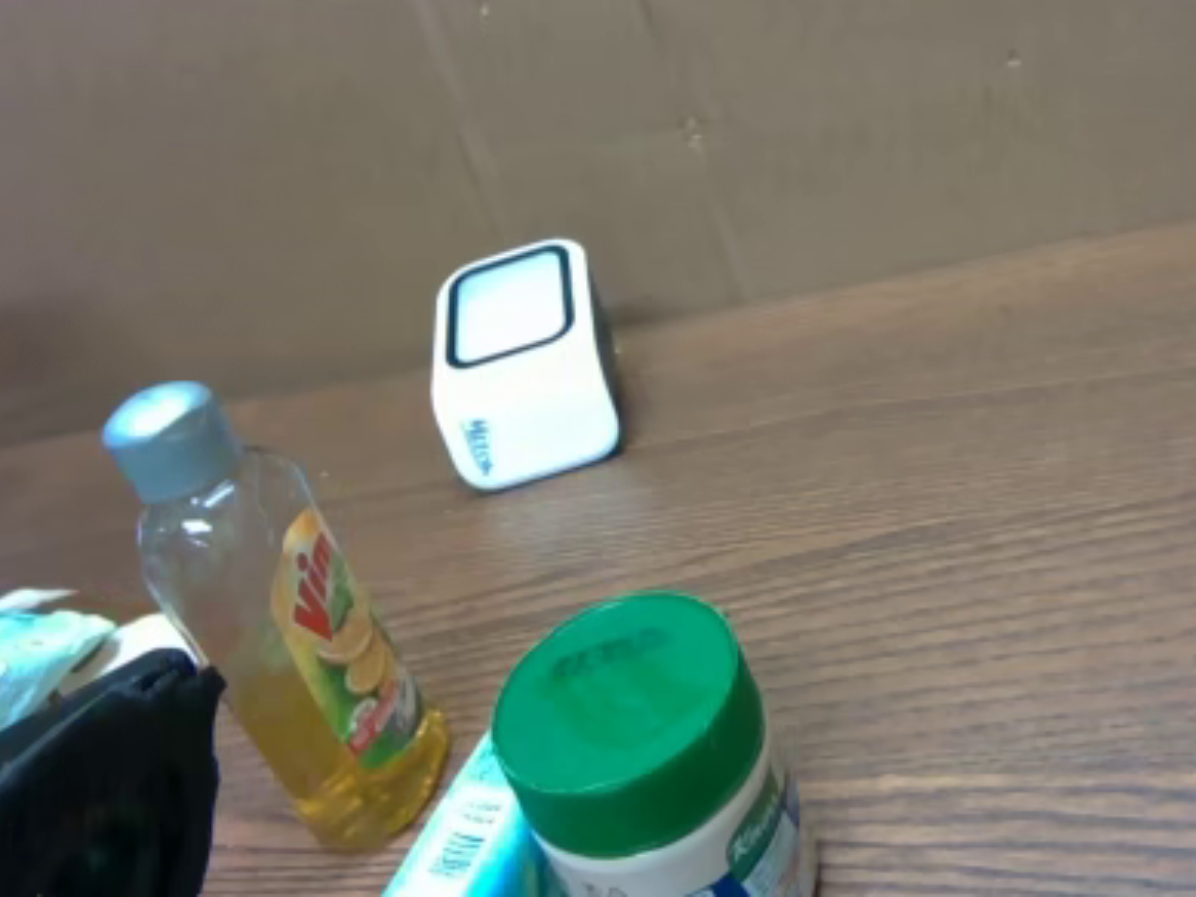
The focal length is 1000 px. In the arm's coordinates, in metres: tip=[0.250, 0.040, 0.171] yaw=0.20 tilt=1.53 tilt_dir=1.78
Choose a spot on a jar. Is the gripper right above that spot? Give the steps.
Jar: pixel (650, 778)
Where the gripper would land: below the picture
Error right in the picture ≈ -0.053 m
Error up in the picture ≈ 0.087 m
Picture right, in the arm's axes = (cos(yaw), sin(yaw)) = (cos(0.20), sin(0.20)) = (0.980, 0.199)
Picture up, in the arm's axes = (-sin(yaw), cos(yaw)) = (-0.199, 0.980)
Move = error right * picture right + error up * picture up = -0.053 * (0.980, 0.199) + 0.087 * (-0.199, 0.980) = (-0.069, 0.075) m
Goal = tip + move = (0.250, 0.040) + (-0.069, 0.075) = (0.181, 0.115) m
Length of the move = sqrt((-0.069)^2 + 0.075^2) = 0.102 m
Lined up (within 0.02 m)? 0.102 >= 0.02, so no
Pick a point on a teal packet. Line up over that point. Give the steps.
Teal packet: pixel (481, 818)
Where the gripper would land: below the picture
Error right in the picture ≈ -0.113 m
Error up in the picture ≈ 0.113 m
Picture right, in the arm's axes = (cos(yaw), sin(yaw)) = (cos(0.20), sin(0.20)) = (0.980, 0.199)
Picture up, in the arm's axes = (-sin(yaw), cos(yaw)) = (-0.199, 0.980)
Move = error right * picture right + error up * picture up = -0.113 * (0.980, 0.199) + 0.113 * (-0.199, 0.980) = (-0.133, 0.088) m
Goal = tip + move = (0.250, 0.040) + (-0.133, 0.088) = (0.117, 0.128) m
Length of the move = sqrt((-0.133)^2 + 0.088^2) = 0.159 m
Lined up before moving (within 0.02 m)? 0.159 >= 0.02, so no
